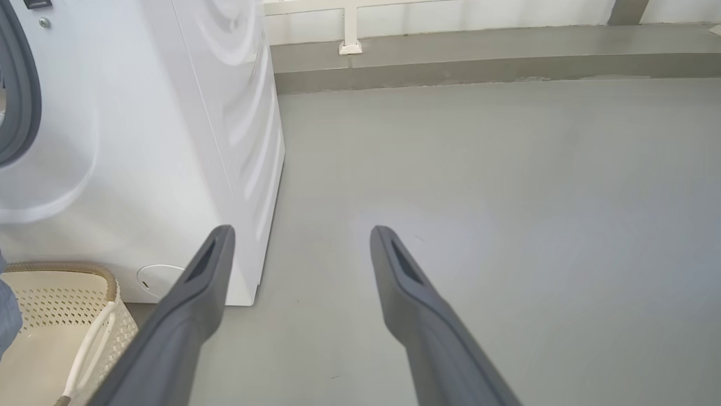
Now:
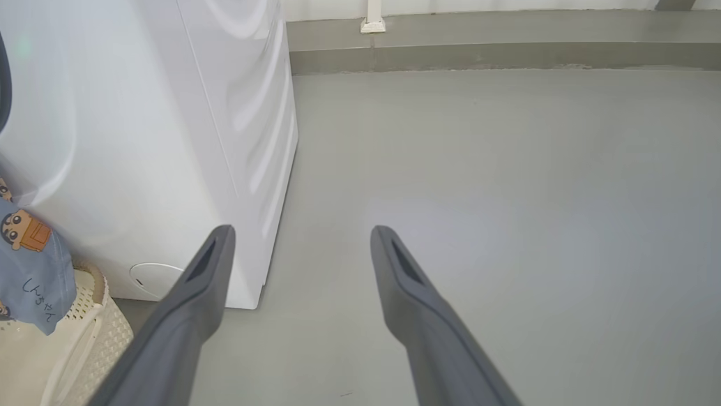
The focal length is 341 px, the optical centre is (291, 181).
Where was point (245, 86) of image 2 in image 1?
[237, 106]
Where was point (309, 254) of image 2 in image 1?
[299, 256]
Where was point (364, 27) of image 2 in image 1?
[342, 49]
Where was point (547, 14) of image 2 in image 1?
[508, 33]
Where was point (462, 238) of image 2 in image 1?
[436, 235]
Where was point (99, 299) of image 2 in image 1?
[112, 297]
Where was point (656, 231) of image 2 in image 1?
[606, 221]
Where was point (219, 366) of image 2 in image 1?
[221, 358]
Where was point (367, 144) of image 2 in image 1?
[349, 156]
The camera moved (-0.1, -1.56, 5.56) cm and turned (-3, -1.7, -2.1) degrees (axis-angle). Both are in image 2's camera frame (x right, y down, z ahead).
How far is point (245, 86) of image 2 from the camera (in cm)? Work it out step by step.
Same point in image 1: (237, 106)
Lens distortion: small
With the camera's turn undone = (237, 106) rotated by (3, 1.7, 2.1) degrees = (250, 86)
Parallax in x = 250 - 245 = 5 px, too small to triangulate
Depth ≈ 38.4 cm
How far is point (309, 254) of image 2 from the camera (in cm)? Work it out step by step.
Same point in image 1: (299, 256)
Lens distortion: small
With the camera's turn undone = (299, 256) rotated by (3, 1.7, 2.1) degrees = (307, 238)
Parallax in y = 238 - 254 = -16 px
Pixels from centre = 238 - 181 = 57 px
Depth = (focal length · move down - pixels from centre · move ahead) / parallax = (341 · (-1.56) - 57 · 5.56) / (-16) = (-531.96 - 316.92) / (-16) = -848.88 / (-16) = 53.1 cm
